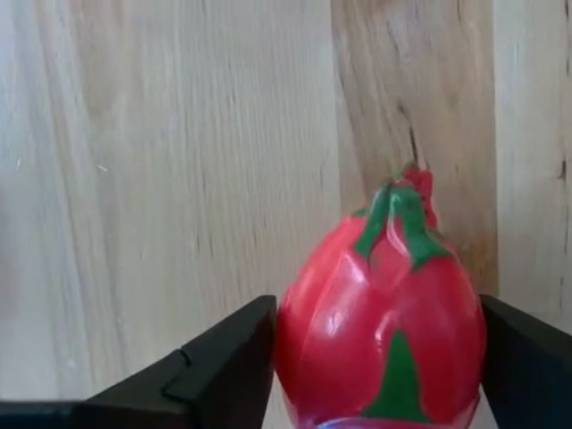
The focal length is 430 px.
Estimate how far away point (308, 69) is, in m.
0.110
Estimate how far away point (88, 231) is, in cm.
11.4
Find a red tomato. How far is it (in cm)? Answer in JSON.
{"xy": [382, 338], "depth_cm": 7.5}
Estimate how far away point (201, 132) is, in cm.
11.2
